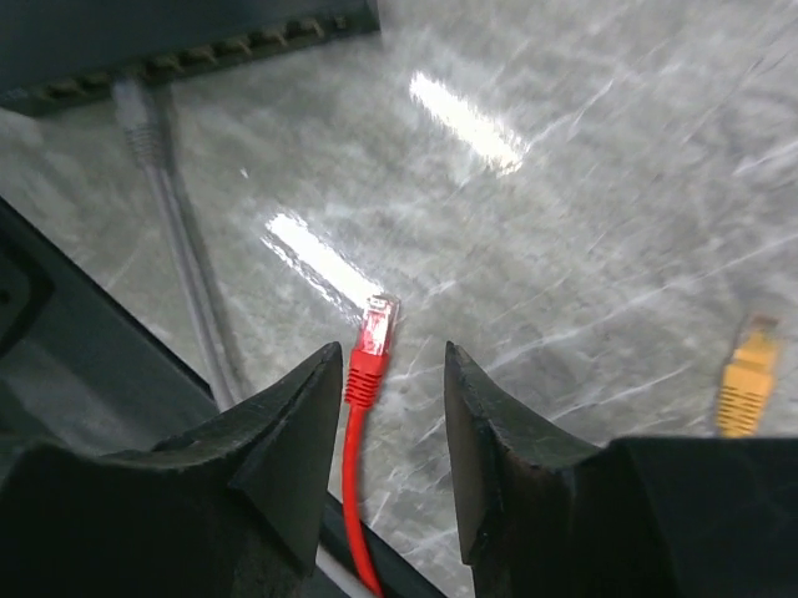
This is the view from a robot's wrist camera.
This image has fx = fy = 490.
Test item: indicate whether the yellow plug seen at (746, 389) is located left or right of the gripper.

Right.

